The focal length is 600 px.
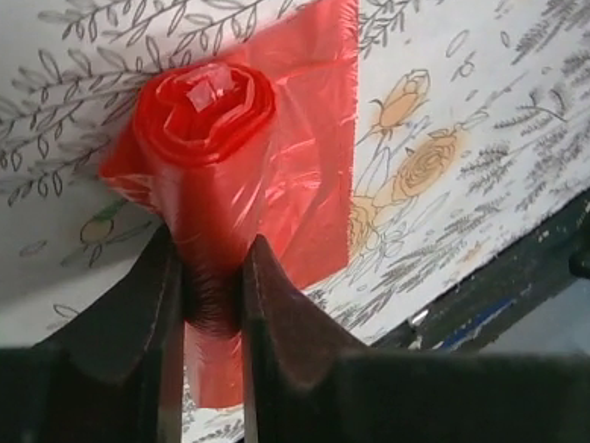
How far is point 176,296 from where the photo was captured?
10.0cm

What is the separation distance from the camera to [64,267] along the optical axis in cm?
13.5

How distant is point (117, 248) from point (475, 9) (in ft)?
0.367

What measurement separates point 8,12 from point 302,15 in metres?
0.061

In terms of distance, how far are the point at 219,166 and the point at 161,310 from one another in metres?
0.027

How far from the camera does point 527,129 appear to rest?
0.752ft

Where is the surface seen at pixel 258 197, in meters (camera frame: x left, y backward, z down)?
(0.008, -0.120, -0.005)

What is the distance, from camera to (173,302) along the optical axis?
9.7 cm

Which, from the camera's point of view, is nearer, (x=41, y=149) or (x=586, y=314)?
(x=41, y=149)

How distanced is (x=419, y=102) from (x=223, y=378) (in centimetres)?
9.5

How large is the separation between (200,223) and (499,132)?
0.144 meters

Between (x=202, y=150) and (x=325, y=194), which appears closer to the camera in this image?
(x=202, y=150)

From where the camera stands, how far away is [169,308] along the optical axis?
9.3 cm

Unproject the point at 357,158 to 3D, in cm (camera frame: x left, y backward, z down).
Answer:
(-1.8, -17.7, -1.9)

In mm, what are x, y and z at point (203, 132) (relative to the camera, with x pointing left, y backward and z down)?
(16, -103, -16)

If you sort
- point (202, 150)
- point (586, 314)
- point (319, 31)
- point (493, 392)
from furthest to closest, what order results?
point (586, 314) → point (319, 31) → point (202, 150) → point (493, 392)

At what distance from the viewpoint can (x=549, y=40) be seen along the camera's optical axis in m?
0.194

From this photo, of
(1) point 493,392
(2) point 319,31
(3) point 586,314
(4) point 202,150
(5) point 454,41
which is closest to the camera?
(1) point 493,392

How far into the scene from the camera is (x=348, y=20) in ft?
0.438

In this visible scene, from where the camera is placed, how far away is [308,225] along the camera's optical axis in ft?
0.570

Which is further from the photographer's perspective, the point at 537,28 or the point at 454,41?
the point at 537,28

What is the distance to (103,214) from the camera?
131 mm

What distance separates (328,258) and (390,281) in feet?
0.219
